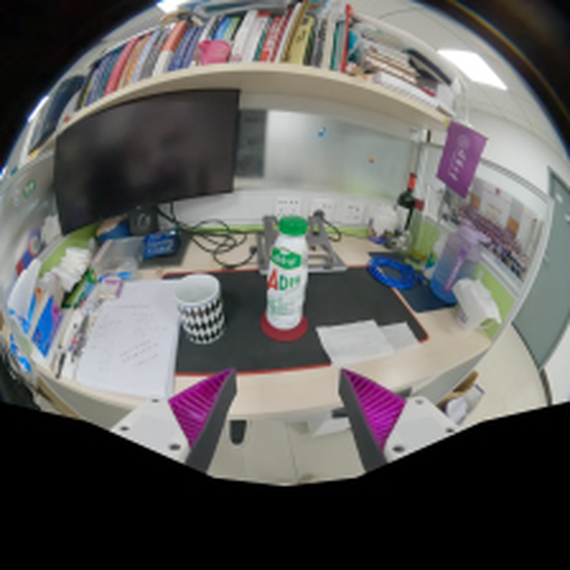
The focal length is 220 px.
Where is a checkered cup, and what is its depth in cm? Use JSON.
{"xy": [202, 314], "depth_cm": 32.5}
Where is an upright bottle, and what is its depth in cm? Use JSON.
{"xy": [288, 278], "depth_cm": 34.1}
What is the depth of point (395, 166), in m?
0.667
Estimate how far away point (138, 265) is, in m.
0.506
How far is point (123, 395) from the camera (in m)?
0.245
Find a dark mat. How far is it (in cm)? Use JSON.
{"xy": [306, 352], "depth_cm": 36.9}
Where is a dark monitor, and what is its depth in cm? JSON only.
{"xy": [148, 159], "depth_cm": 41.8}
